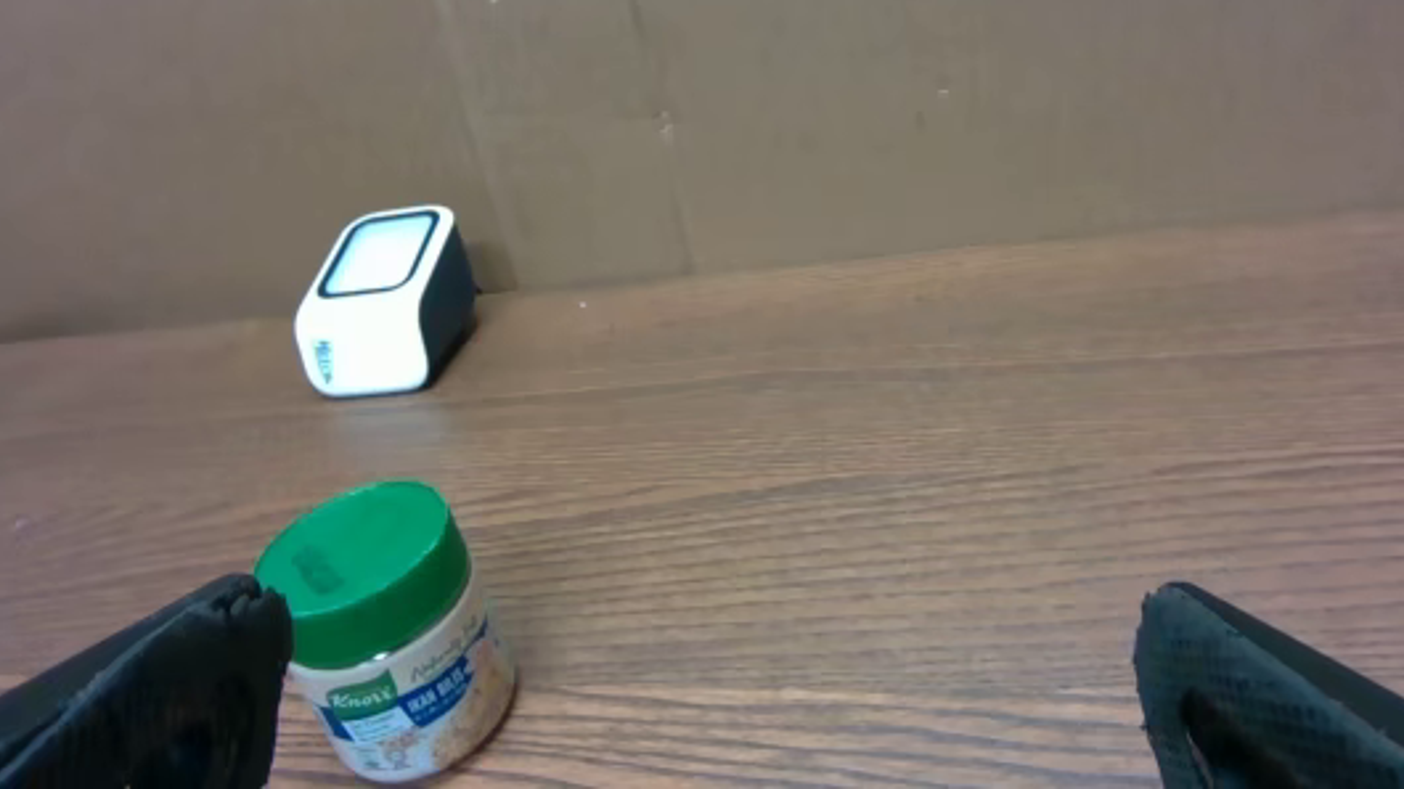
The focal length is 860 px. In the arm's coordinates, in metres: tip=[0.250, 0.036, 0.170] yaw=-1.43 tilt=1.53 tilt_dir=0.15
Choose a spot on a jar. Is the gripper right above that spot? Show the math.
Jar: pixel (403, 673)
Where the gripper would land: below the image
Error right in the image ≈ -0.131 m
Error up in the image ≈ 0.124 m
Image right, in the arm's axes = (cos(yaw), sin(yaw)) = (cos(-1.43), sin(-1.43)) = (0.140, -0.990)
Image up, in the arm's axes = (-sin(yaw), cos(yaw)) = (0.990, 0.140)
Move = error right × image right + error up × image up = -0.131 × (0.140, -0.990) + 0.124 × (0.990, 0.140) = (0.104, 0.147) m
Target = tip + move = (0.250, 0.036) + (0.104, 0.147) = (0.354, 0.183) m
Length of the move = √(0.104² + 0.147²) = 0.180 m
Lined up (within 0.02 m)? 0.180 ≥ 0.02, so no
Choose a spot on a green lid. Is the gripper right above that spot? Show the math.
Green lid: pixel (369, 565)
Where the gripper would land: below the image
Error right in the image ≈ -0.138 m
Error up in the image ≈ 0.142 m
Image right, in the arm's axes = (cos(yaw), sin(yaw)) = (cos(-1.43), sin(-1.43)) = (0.140, -0.990)
Image up, in the arm's axes = (-sin(yaw), cos(yaw)) = (0.990, 0.140)
Move = error right × image right + error up × image up = -0.138 × (0.140, -0.990) + 0.142 × (0.990, 0.140) = (0.121, 0.157) m
Target = tip + move = (0.250, 0.036) + (0.121, 0.157) = (0.371, 0.193) m
Length of the move = √(0.121² + 0.157²) = 0.198 m
Lined up (within 0.02 m)? 0.198 ≥ 0.02, so no
